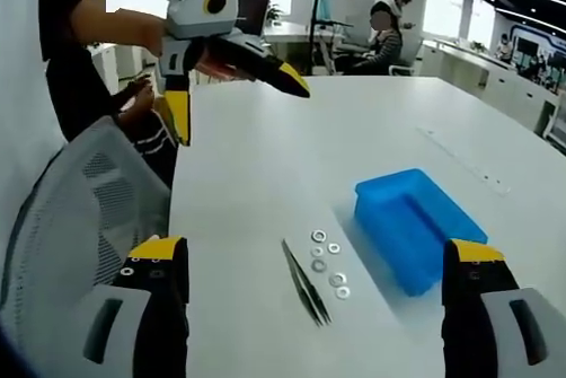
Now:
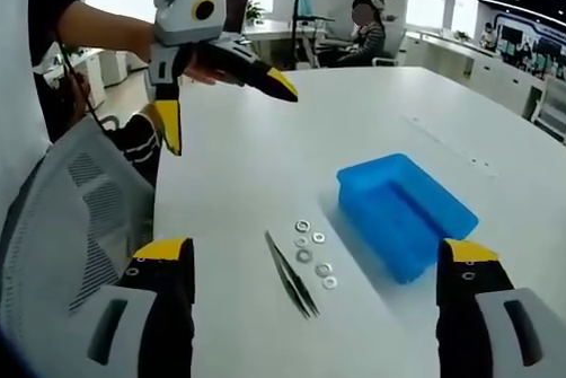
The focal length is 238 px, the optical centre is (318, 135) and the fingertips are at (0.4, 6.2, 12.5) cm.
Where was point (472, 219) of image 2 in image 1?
[482, 236]
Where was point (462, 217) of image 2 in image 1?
[472, 234]
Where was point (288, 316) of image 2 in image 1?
[300, 324]
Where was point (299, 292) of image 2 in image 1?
[313, 300]
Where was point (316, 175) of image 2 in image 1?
[332, 185]
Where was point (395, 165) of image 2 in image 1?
[411, 179]
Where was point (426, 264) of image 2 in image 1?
[435, 279]
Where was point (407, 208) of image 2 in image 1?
[420, 222]
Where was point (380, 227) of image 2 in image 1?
[395, 241]
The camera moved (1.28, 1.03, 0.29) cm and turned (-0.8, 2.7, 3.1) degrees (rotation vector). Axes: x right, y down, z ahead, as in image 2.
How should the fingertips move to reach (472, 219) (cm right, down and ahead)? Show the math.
Match in image 1: (482, 236)
Lens distortion: too large to triangulate
Depth ~ 23.7 cm
Right of the camera ~ 19.2 cm
Down from the camera ~ 10.4 cm
From the fingertips = (right, down, depth) - fingertips = (19.2, 10.4, 23.7) - (0.4, 6.2, 12.5) = (18.8, 4.2, 11.2) cm
Between the fingers? no
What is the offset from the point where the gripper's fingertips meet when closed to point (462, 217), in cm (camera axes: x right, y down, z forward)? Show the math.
Match in image 1: (472, 234)
Lens distortion: too large to triangulate
Depth ~ 25.2 cm
Right of the camera ~ 18.5 cm
Down from the camera ~ 10.5 cm
From the fingertips = (right, down, depth) - fingertips = (18.5, 10.5, 25.2) - (0.4, 6.2, 12.5) = (18.1, 4.3, 12.7) cm
Between the fingers? no
